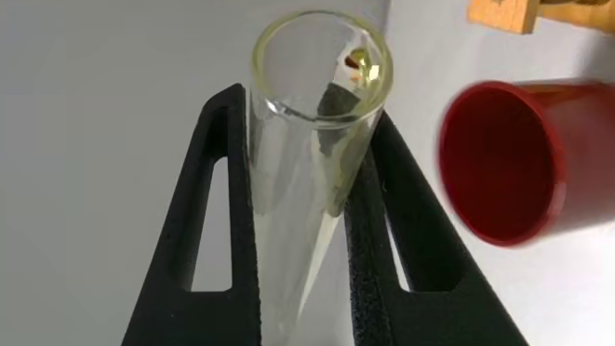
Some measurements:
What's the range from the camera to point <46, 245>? 17.5 inches
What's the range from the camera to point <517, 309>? 16.7 inches
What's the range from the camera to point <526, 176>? 13.9 inches
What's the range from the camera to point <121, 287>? 19.4 inches
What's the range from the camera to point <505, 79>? 15.8 inches
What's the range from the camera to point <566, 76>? 14.2 inches
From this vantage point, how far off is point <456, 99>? 12.4 inches
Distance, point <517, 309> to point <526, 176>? 4.5 inches
